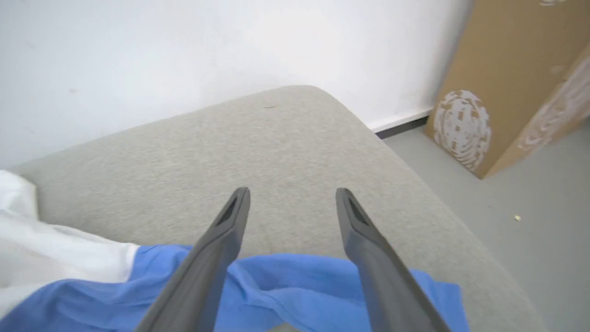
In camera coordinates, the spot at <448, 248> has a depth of 190 mm.
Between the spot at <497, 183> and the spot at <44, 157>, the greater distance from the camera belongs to the spot at <497, 183>.
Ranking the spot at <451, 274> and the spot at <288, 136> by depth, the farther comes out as the spot at <288, 136>.
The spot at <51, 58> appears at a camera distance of 364 mm.
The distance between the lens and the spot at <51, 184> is 277 mm.
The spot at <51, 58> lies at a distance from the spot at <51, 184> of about 246 mm.
